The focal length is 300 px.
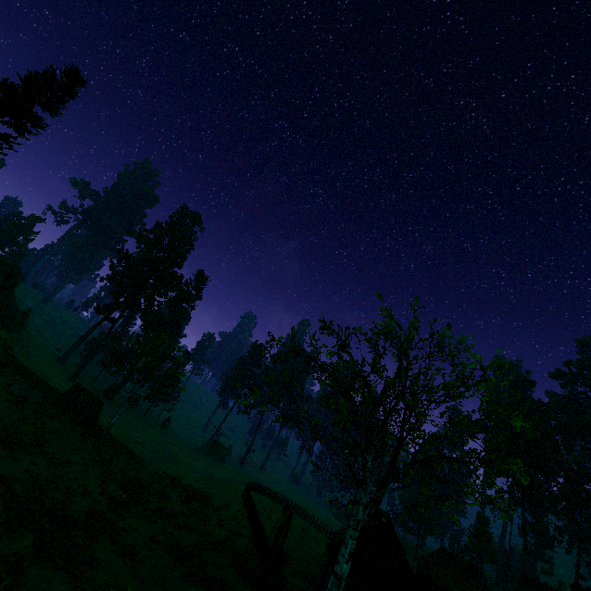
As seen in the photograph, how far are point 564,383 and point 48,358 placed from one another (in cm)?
11006

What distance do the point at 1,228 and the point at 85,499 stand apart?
86880mm

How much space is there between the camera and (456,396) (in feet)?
46.3

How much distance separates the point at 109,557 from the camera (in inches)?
503

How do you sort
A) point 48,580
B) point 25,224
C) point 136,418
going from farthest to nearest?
1. point 25,224
2. point 136,418
3. point 48,580

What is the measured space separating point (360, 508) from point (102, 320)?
208 feet

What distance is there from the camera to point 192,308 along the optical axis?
6981 centimetres

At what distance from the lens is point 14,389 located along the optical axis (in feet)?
66.3

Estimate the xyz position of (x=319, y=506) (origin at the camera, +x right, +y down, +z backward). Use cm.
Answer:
(616, 5507, -7743)

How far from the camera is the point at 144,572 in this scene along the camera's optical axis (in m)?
13.1

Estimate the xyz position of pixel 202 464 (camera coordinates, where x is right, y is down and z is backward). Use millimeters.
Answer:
(-15680, 28470, -49900)

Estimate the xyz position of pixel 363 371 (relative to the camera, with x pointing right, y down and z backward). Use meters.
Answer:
(3.60, 4.05, -15.70)

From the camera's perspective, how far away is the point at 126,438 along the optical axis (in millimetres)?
36620

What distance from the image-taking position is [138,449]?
117 feet

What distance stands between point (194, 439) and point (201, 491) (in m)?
50.5

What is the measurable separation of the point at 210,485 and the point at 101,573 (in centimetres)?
2755

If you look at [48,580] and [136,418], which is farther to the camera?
[136,418]

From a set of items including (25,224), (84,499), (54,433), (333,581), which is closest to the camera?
(333,581)

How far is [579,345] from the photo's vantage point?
75.3 m

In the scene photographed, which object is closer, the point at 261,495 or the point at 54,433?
the point at 54,433

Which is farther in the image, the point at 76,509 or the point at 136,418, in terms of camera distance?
the point at 136,418

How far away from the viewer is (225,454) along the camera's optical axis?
65.1 metres

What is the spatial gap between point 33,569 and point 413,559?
72.0 meters
